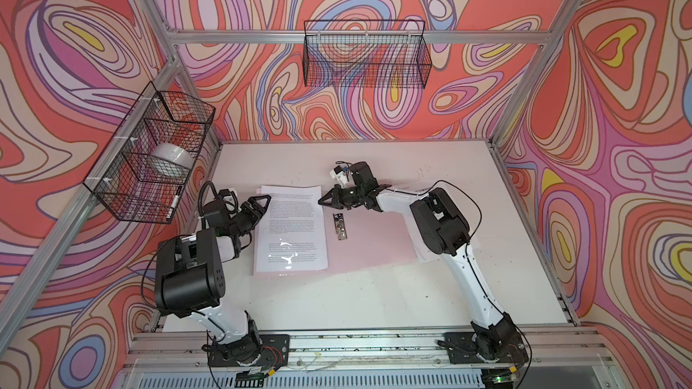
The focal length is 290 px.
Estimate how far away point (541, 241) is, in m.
0.997
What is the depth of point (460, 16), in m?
0.913
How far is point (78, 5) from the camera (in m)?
0.617
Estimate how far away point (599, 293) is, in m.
0.769
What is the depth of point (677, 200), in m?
0.582
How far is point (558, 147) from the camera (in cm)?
91.2
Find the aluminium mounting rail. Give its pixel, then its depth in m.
(149, 350), 0.755 m
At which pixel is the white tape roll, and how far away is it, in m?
(172, 159), 0.747 m
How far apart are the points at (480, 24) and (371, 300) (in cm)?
91.3
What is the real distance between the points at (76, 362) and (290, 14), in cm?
99.8
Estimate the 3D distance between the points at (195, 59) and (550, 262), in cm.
135.7
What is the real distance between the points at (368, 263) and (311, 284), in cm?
18.2
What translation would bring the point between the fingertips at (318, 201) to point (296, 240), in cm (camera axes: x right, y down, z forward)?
-6.2, 11.1, -10.1
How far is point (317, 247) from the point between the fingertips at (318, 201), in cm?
17.0
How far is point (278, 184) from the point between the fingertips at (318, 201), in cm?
17.7
